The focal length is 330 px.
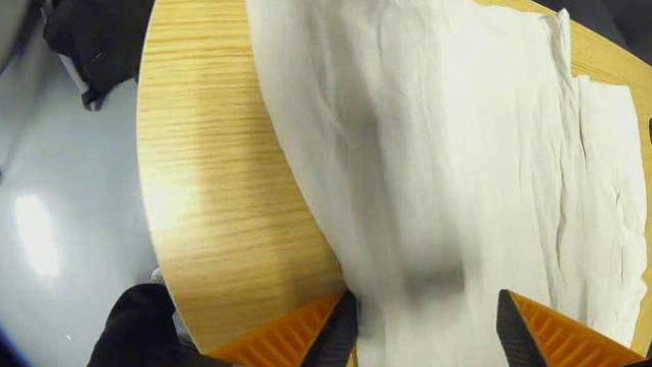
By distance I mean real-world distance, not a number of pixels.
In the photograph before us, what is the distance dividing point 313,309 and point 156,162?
11.8 centimetres

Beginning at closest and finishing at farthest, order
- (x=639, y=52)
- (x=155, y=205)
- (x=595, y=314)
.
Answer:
(x=155, y=205) → (x=595, y=314) → (x=639, y=52)

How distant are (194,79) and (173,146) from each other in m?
0.04

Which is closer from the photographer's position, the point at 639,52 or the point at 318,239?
the point at 318,239

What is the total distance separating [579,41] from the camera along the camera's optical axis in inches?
9.72

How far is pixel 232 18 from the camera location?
0.17m

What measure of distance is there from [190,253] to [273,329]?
0.250ft

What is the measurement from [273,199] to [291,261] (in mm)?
41

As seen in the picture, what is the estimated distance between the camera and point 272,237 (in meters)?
0.18

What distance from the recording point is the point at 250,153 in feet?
0.59

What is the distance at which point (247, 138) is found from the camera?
0.583 ft

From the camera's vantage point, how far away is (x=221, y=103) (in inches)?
6.80

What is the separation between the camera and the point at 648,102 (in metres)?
0.31

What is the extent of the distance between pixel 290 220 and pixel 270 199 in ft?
0.06

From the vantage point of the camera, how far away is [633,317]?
0.29m

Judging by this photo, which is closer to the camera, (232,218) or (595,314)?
(232,218)

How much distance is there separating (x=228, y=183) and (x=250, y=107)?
0.159 feet

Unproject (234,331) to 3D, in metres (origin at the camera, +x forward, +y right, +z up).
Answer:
(0.174, -0.062, -0.099)

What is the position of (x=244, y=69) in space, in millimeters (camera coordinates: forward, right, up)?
(175, -51, 71)

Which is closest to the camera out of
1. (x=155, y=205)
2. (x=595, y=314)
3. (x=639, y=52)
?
(x=155, y=205)

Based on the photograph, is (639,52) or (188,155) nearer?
(188,155)

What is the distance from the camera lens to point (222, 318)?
0.17 m

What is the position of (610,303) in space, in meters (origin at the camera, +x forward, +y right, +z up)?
(0.264, 0.333, -0.187)
